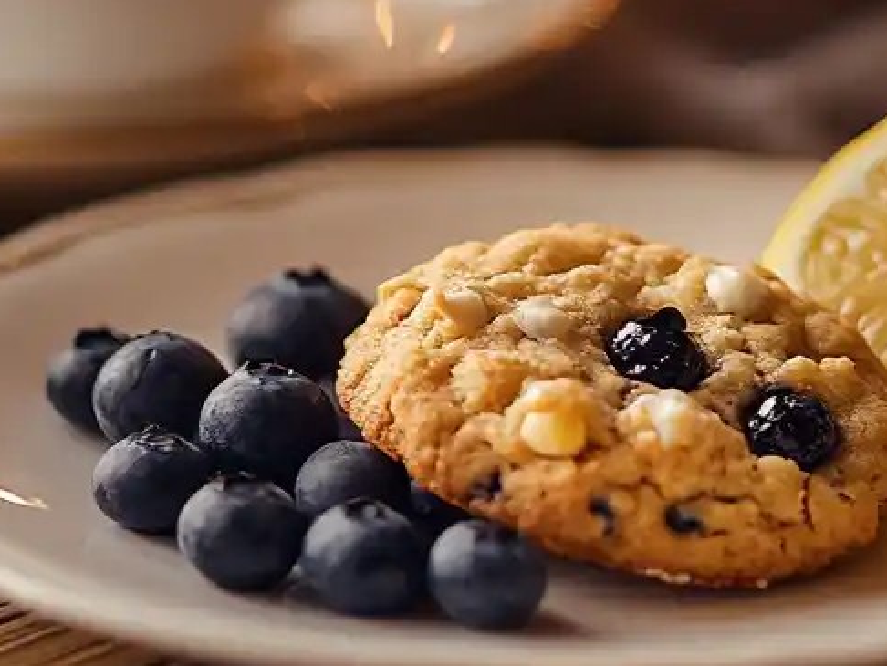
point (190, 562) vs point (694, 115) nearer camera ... Point (190, 562).
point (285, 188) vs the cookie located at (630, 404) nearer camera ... The cookie located at (630, 404).
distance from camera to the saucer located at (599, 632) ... 44.2 cm.
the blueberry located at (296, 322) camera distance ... 50.1 cm.
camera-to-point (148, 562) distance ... 45.5 cm.
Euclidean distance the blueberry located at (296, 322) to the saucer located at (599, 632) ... 7.5 cm.
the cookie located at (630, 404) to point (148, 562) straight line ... 5.6 cm.
